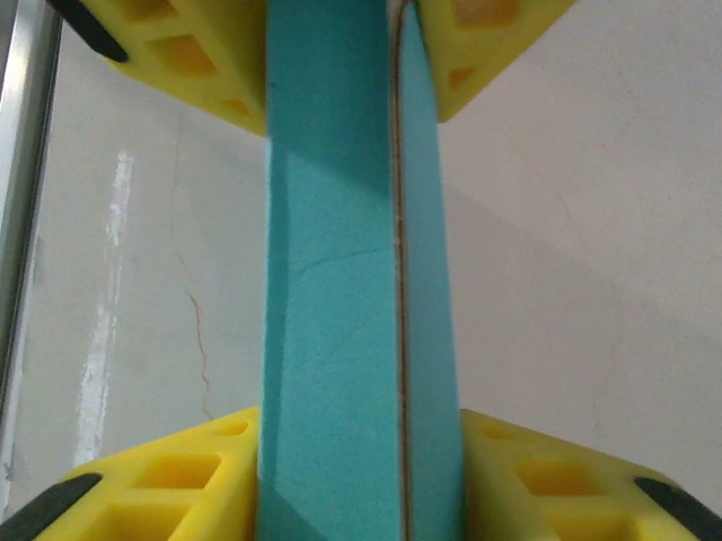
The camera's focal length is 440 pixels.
Tell me by how much point (x=529, y=227) is farther from the camera than point (x=52, y=161). Round it.
3 cm
Give me the depth of point (x=205, y=180).
Options: 20 cm | 34 cm
20 cm
what depth is point (x=147, y=399) at
Options: 18 cm | 37 cm | 9 cm
18 cm
Which one's nearer, point (x=399, y=283) or point (x=564, y=108)?
Options: point (x=399, y=283) | point (x=564, y=108)
point (x=399, y=283)
What distance separates point (x=79, y=427) from the camera?
Options: 17 cm | 27 cm | 44 cm | 11 cm
17 cm
